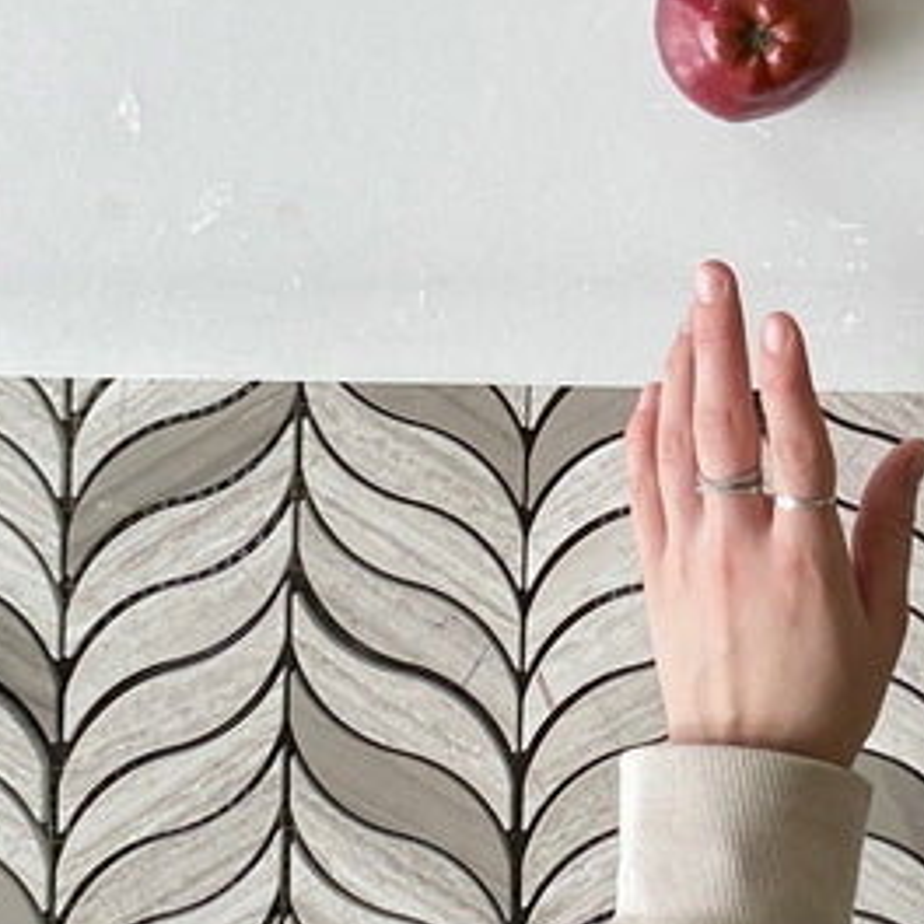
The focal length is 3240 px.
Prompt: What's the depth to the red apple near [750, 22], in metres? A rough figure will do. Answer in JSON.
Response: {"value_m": 1.22}

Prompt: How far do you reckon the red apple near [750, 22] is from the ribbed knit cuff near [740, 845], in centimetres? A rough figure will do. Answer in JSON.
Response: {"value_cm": 31}

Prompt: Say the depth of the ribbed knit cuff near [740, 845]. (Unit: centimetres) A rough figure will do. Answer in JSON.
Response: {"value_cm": 111}

